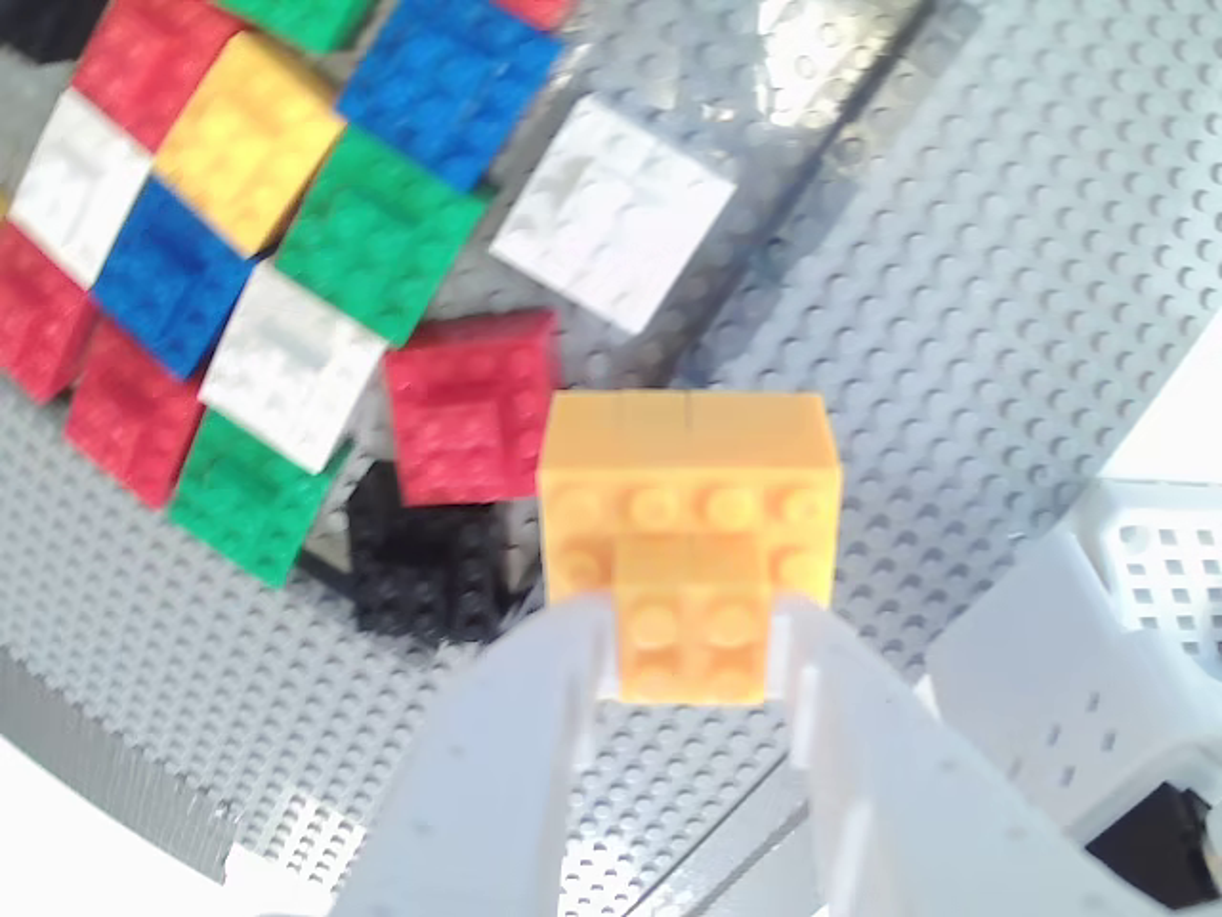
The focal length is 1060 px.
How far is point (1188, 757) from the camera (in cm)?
14.3
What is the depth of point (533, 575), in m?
0.24
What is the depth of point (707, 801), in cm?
26.3
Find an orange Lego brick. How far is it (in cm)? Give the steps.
Location: (686, 516)
Edges: (543, 545), (835, 551)
Size in the image = sqrt((835 - 543)^2 + (551 - 545)^2) = 292 px
Actual size: about 3.3 cm
Distance from the camera = focal length * actual size / size in the image = 1060 * 3.3 / 292 = 12.0 cm
